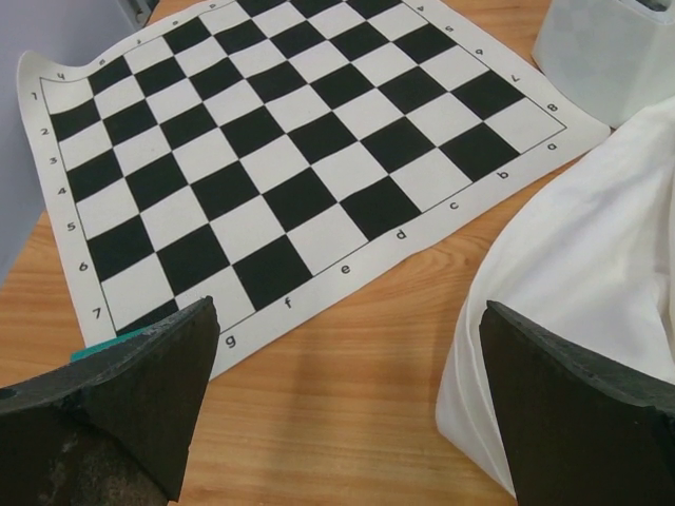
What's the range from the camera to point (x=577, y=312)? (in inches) 8.0 inches
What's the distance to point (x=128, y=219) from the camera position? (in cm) 30.2 centimetres
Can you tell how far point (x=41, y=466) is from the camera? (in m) 0.065 metres
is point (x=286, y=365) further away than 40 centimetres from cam no
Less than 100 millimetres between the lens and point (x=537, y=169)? no
